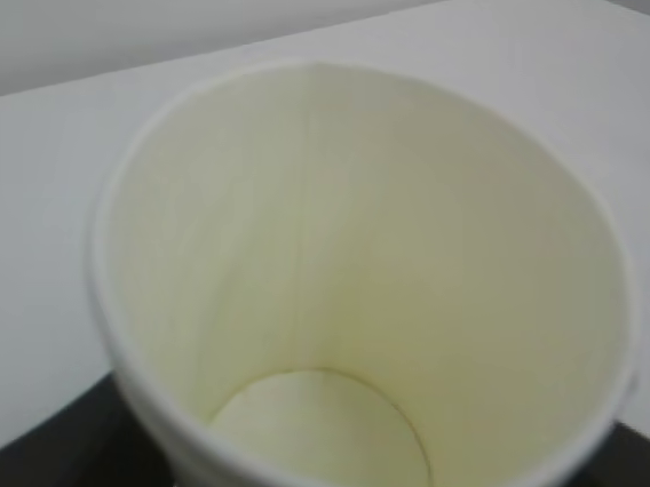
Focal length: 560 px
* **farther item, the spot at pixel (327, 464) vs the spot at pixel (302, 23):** the spot at pixel (302, 23)
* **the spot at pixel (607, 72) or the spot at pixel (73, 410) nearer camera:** the spot at pixel (73, 410)
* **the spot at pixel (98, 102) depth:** 32.6 centimeters
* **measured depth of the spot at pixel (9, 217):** 24.6 centimeters
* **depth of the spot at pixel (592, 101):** 42.1 centimeters
